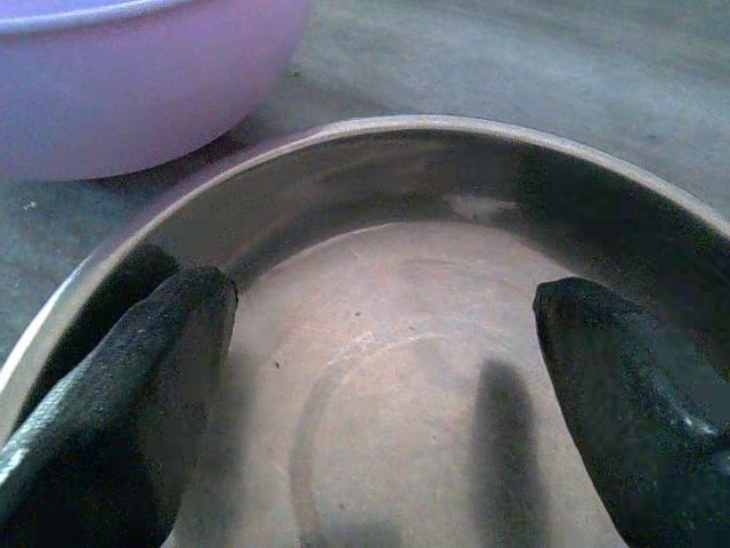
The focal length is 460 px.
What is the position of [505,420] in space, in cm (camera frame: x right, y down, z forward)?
(3.2, 3.5, 10.4)

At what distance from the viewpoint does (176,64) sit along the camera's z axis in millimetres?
90

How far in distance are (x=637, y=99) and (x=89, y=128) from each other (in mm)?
191

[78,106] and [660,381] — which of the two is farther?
[78,106]

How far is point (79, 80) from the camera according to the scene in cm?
8.2

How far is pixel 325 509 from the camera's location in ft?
0.306

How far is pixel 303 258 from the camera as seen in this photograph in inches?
4.98

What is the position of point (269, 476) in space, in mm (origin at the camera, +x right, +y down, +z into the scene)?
(-20, 44, 97)

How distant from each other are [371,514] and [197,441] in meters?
0.040

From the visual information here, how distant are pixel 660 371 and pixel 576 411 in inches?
0.86

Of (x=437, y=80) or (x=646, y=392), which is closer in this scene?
(x=646, y=392)

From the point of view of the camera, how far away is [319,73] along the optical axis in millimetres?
181

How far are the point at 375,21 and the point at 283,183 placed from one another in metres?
0.131

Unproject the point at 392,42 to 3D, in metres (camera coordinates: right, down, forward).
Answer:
(0.013, -0.096, 0.198)

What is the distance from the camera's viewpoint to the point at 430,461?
0.099 metres

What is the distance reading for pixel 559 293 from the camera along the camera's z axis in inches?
3.64

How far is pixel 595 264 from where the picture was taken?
126mm

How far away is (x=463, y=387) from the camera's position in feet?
0.358

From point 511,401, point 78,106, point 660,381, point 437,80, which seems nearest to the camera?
point 660,381

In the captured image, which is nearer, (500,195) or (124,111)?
(124,111)

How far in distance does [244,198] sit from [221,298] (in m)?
0.034

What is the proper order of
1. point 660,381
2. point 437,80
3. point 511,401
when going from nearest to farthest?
point 660,381, point 511,401, point 437,80

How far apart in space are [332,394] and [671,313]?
8.9 centimetres
